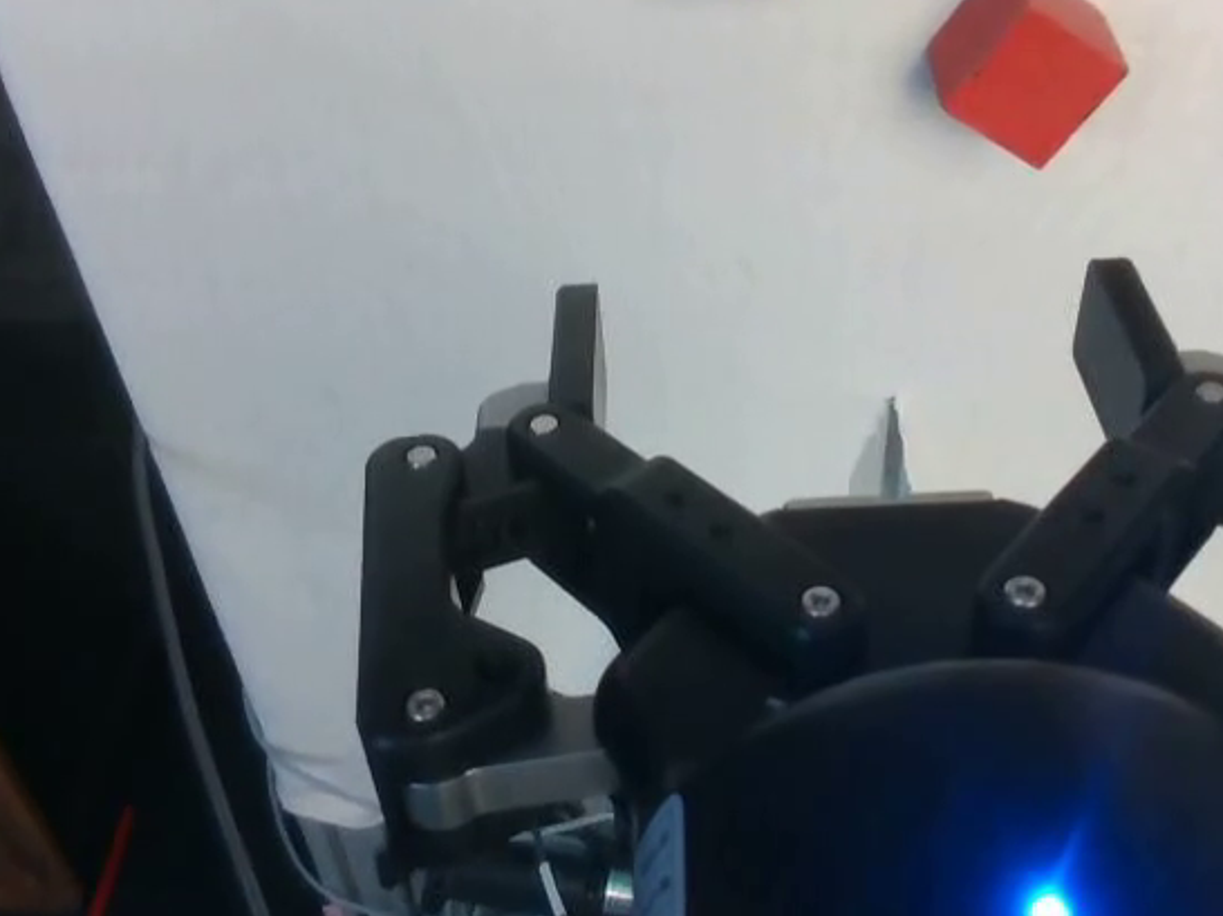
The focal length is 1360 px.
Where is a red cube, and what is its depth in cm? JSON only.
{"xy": [1024, 59], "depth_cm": 49.7}
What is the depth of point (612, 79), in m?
0.558
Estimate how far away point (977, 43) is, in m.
0.507
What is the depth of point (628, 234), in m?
0.609
